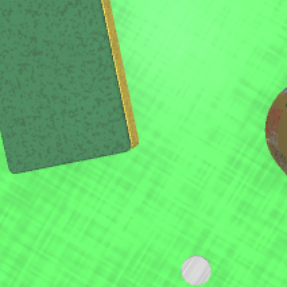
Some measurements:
the coin @ [196, 270] distance from lens: 32 centimetres
pixel [34, 142] distance from lens: 29 centimetres
pixel [54, 239] distance from lens: 33 centimetres
the sponge @ [54, 66] distance from lens: 29 centimetres
pixel [14, 275] distance from lens: 34 centimetres
pixel [84, 270] distance from lens: 33 centimetres
